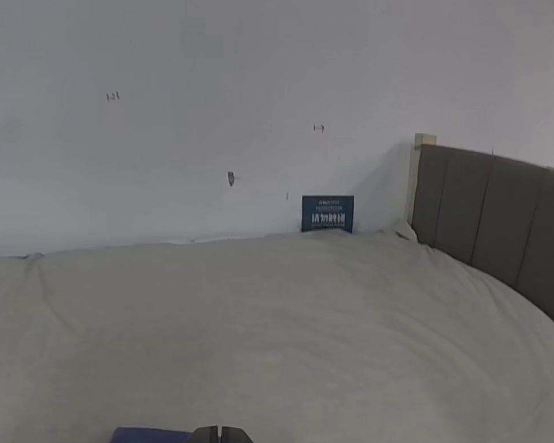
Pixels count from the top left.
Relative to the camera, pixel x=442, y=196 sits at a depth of 839 millimeters.
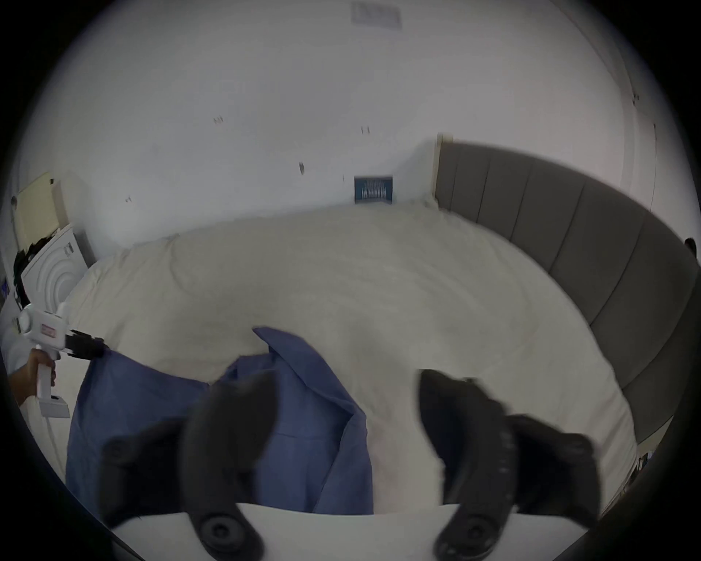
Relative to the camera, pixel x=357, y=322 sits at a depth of 318 millimeters.
